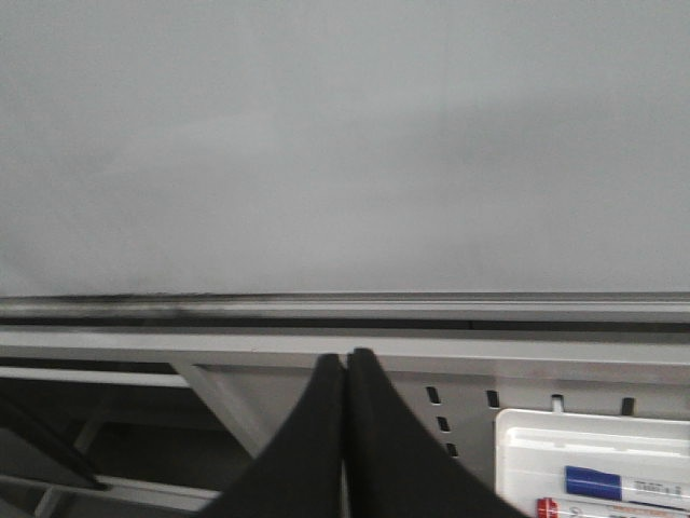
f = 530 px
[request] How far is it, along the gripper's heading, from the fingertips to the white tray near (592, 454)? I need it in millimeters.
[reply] 170
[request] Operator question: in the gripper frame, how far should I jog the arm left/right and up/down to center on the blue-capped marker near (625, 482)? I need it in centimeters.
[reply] right: 16.7, down: 17.2
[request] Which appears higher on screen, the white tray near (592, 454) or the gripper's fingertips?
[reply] the gripper's fingertips
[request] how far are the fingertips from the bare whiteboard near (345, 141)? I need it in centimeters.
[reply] 12.8
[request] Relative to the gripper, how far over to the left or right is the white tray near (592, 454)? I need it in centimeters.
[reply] right: 15.7
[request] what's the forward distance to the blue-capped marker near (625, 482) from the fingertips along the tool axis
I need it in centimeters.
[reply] 14.7
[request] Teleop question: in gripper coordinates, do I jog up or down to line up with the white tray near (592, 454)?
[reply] down
